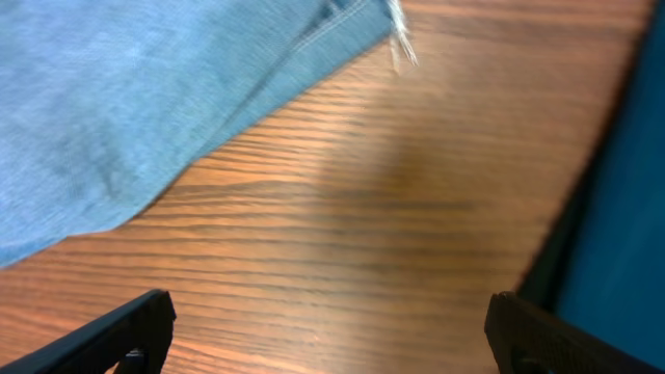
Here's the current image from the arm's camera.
how far r the fingers from the jeans near (157, 94)
Roughly is fine. Tell me briefly. Something like 17 cm.
